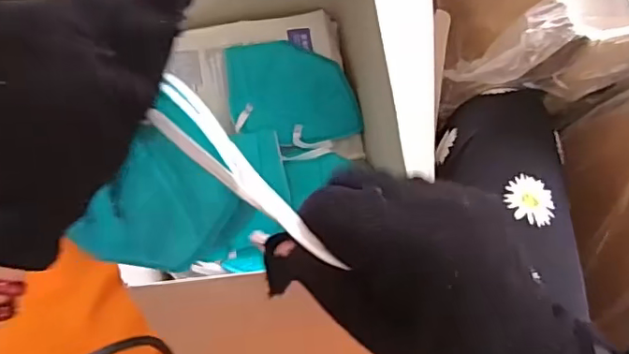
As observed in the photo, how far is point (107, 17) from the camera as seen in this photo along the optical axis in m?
0.242

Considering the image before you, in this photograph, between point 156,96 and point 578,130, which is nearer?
point 156,96

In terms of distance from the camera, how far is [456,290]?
0.207 m

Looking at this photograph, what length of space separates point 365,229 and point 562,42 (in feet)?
1.160

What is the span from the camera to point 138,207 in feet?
0.894

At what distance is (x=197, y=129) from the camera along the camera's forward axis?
9.56 inches

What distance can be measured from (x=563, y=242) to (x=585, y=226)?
110mm

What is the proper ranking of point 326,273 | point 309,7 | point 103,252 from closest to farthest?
1. point 326,273
2. point 103,252
3. point 309,7

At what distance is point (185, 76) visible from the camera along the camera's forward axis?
20.78 inches

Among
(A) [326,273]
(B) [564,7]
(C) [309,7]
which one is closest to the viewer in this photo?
(A) [326,273]

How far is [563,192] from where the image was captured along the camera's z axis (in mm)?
481

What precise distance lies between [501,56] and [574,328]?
325 millimetres

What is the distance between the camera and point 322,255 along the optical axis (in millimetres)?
219

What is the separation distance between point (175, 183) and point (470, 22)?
0.433 m

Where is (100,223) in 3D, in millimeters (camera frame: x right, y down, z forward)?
(-110, 24, 286)

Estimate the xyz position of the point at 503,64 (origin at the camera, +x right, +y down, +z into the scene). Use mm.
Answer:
(171, -102, 505)

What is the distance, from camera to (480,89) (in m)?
0.552

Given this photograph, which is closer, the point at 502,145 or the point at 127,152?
the point at 127,152

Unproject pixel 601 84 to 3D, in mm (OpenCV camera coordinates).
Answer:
(267, -86, 518)

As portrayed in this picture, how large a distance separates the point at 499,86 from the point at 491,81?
0.015 meters

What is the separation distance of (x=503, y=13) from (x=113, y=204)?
1.392 feet

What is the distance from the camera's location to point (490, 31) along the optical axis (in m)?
0.560

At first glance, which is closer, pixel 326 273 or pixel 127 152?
pixel 326 273
